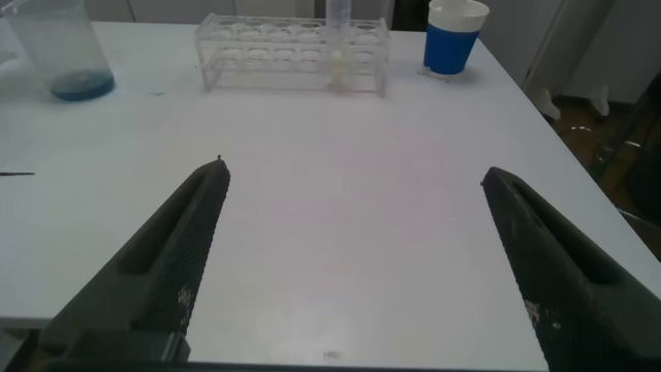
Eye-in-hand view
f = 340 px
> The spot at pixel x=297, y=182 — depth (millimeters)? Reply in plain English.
Roughly 322 millimetres.
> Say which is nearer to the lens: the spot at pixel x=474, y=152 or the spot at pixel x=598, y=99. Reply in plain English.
The spot at pixel x=474, y=152 is closer to the camera.
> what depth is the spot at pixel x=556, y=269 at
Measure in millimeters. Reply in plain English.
The spot at pixel x=556, y=269 sits about 80 millimetres away.
